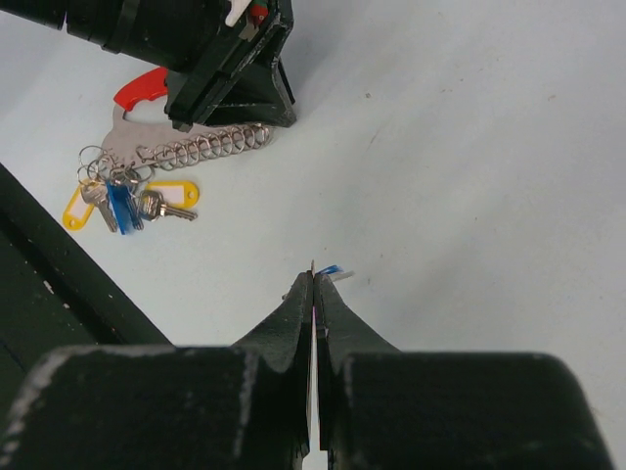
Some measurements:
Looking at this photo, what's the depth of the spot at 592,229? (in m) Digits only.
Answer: 0.253
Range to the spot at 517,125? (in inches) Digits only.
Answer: 10.8
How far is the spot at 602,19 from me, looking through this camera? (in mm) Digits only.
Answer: 274
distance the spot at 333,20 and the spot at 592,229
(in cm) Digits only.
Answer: 25.3
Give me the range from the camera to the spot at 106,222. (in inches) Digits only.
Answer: 12.7
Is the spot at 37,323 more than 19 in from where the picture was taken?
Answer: No
